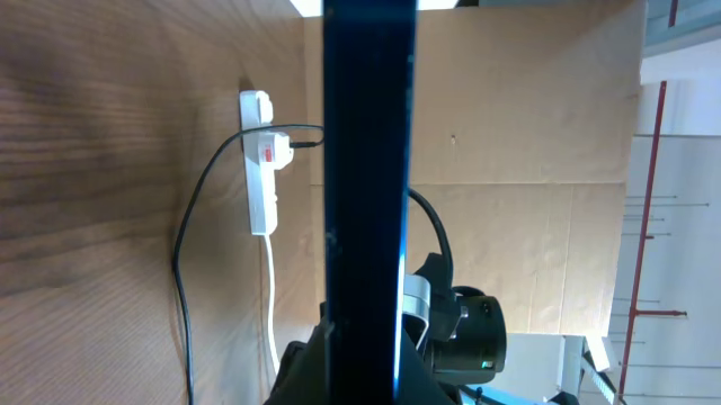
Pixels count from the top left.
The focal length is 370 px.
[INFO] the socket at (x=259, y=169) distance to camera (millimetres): 514
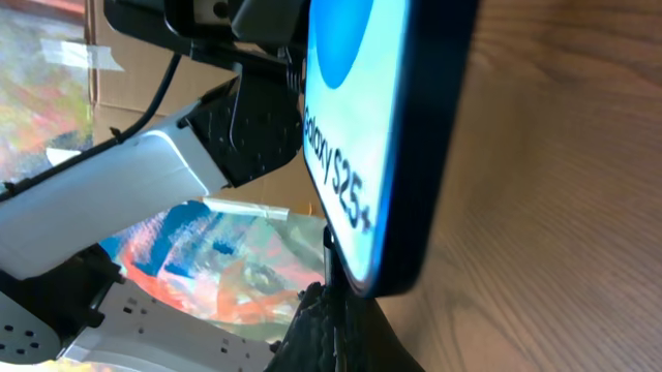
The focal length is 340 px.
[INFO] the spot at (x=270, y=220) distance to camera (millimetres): 968
